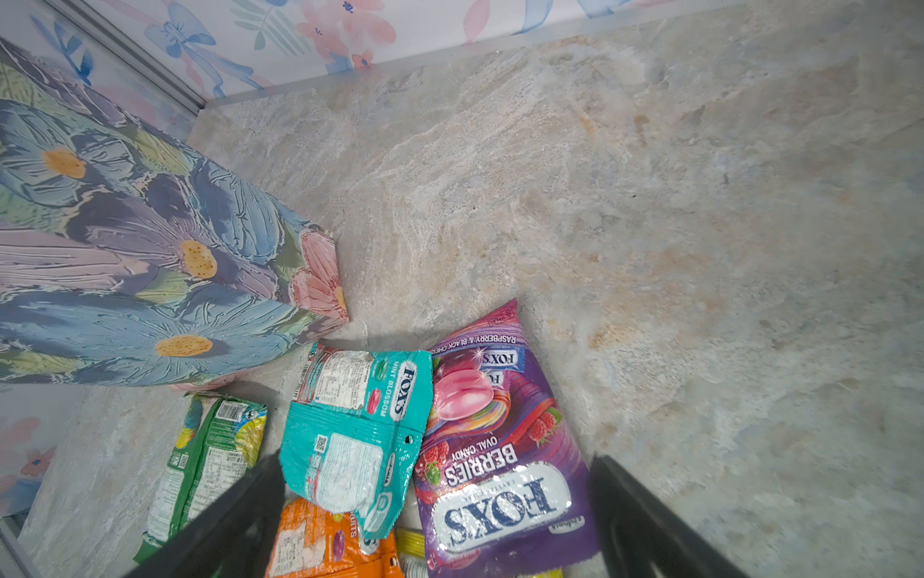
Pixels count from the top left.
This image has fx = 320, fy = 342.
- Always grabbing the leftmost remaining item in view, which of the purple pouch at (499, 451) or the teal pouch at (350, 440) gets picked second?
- the purple pouch
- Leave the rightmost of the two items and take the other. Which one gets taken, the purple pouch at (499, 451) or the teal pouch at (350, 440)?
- the teal pouch
